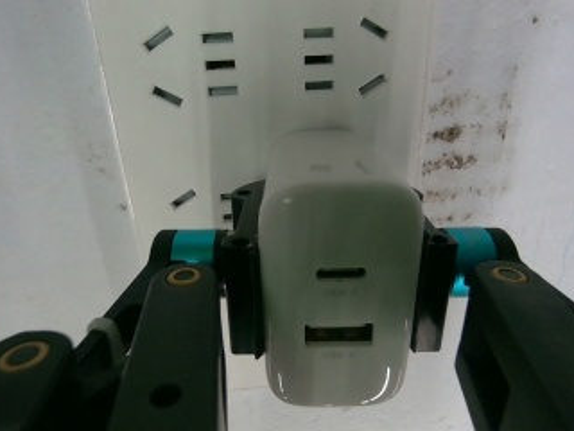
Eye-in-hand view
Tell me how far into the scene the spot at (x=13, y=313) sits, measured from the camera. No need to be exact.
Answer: Approximately 15 cm
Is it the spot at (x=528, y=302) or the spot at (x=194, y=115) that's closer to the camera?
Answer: The spot at (x=528, y=302)
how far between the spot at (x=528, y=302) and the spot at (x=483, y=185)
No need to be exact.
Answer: Approximately 10 cm
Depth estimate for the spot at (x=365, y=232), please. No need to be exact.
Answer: Approximately 7 cm
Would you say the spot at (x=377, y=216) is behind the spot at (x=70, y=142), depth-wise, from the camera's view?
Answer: No
